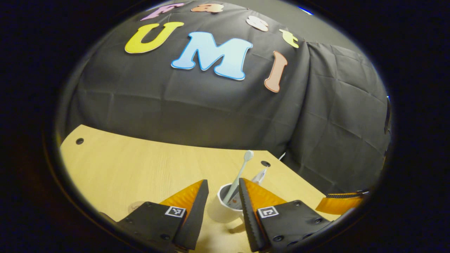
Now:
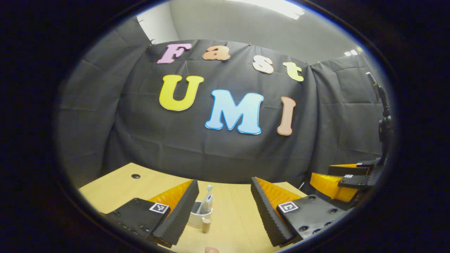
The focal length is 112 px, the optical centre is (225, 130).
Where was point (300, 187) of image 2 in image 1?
[280, 158]
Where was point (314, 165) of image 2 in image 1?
[298, 136]
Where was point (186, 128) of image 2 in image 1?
[146, 70]
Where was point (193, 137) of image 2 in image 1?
[152, 82]
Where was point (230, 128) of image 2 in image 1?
[204, 68]
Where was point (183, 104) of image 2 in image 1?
[150, 46]
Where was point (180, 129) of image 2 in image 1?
[138, 71]
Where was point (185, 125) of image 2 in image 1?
[145, 66]
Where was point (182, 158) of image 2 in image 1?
[136, 111]
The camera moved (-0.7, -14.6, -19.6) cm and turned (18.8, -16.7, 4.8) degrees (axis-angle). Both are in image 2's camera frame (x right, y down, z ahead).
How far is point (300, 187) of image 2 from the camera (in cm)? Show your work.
Match in image 1: (280, 158)
Lens distortion: too large to triangulate
Depth by eye ≈ 78.0 cm
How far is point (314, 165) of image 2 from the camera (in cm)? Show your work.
Match in image 1: (298, 136)
Lens distortion: too large to triangulate
Depth by eye ≈ 69.1 cm
